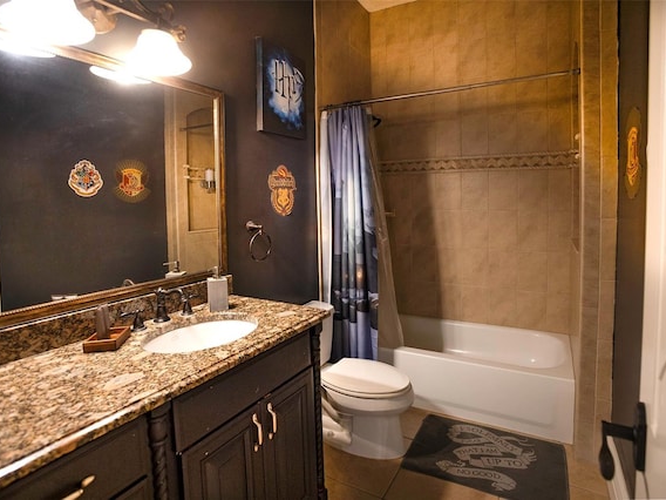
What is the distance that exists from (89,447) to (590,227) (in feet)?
6.75

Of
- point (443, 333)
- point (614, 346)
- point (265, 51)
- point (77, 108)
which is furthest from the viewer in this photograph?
point (443, 333)

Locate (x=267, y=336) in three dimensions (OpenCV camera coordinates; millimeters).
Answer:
(-205, 272, 1251)

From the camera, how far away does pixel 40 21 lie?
1098mm

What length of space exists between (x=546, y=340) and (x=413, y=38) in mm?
2466

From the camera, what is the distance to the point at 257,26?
204 cm

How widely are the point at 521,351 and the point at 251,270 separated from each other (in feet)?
6.83

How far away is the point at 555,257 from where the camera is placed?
279 centimetres

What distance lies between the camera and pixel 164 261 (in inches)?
62.4

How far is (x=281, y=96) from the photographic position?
2183mm

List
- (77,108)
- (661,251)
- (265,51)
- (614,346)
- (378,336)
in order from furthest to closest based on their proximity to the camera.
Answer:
(378,336)
(265,51)
(614,346)
(77,108)
(661,251)

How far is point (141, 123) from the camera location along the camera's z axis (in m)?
1.49

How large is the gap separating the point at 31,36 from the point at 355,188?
1.68m

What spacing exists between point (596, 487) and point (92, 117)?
254 cm

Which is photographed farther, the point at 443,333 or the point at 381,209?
the point at 443,333

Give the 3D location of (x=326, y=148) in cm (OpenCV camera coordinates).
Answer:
(-4, -64, 249)

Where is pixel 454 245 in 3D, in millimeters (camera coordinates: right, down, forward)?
(949, -32, 3106)

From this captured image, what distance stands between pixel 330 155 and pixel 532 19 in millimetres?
1703

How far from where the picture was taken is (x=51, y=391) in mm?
892

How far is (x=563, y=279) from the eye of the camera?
2778 mm

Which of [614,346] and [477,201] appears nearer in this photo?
[614,346]

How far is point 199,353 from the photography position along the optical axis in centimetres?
111
